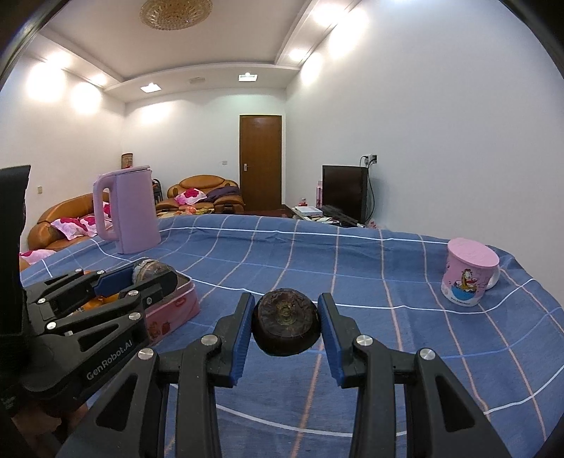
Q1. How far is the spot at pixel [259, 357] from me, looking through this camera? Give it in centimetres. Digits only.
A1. 19.9

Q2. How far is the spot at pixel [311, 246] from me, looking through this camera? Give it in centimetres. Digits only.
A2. 42.1

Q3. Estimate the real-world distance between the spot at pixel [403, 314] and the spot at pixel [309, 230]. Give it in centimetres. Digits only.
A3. 25.1

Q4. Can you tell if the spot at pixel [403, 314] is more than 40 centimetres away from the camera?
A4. no

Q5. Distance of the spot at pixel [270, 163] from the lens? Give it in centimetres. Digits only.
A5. 429.1

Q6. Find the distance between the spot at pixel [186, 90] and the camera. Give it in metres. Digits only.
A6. 3.320

